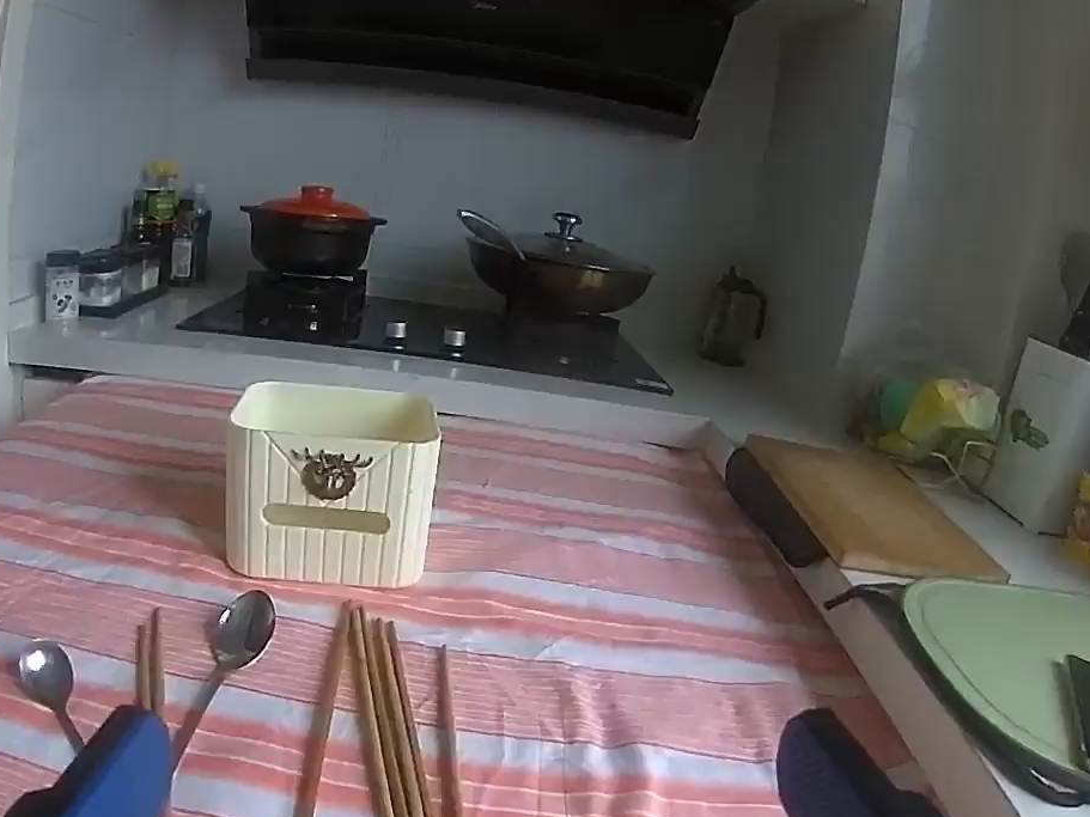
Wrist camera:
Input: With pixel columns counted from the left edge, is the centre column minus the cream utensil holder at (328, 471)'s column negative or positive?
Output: Positive
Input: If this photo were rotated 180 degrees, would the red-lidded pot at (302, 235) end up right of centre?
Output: Yes
